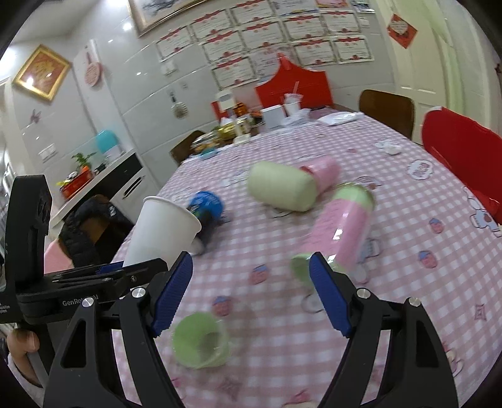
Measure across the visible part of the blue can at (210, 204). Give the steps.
True span ≈ 6.0 cm
Edges: (192, 198), (223, 209)
Span in pixels = sqrt((223 - 192)^2 + (209 - 198)^2) = 33 px
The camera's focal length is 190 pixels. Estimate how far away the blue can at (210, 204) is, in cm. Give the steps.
Depth = focal length * true span / span in pixels = 190 * 6.0 / 33 = 34.5 cm
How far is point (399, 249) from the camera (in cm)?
19.2
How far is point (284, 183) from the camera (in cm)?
29.4
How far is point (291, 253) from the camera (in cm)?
26.0
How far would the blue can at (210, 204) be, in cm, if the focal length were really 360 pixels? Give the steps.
Depth = focal length * true span / span in pixels = 360 * 6.0 / 33 = 65.5 cm
